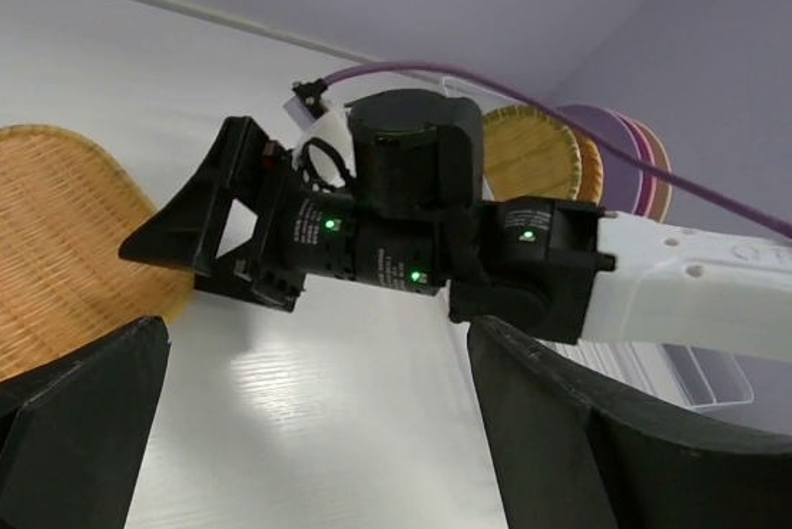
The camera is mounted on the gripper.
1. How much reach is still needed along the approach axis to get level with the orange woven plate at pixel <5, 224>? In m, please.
0.177 metres
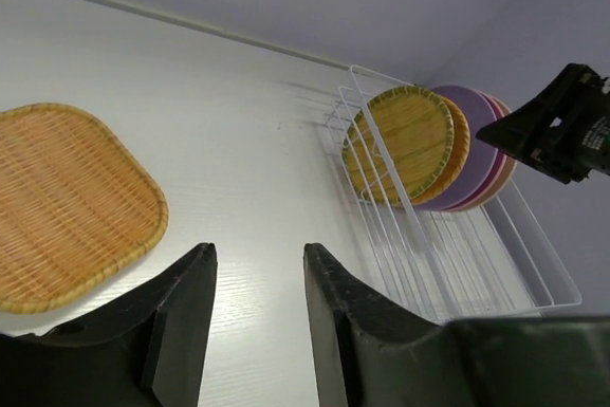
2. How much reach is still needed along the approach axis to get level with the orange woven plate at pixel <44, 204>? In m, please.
0.153 metres
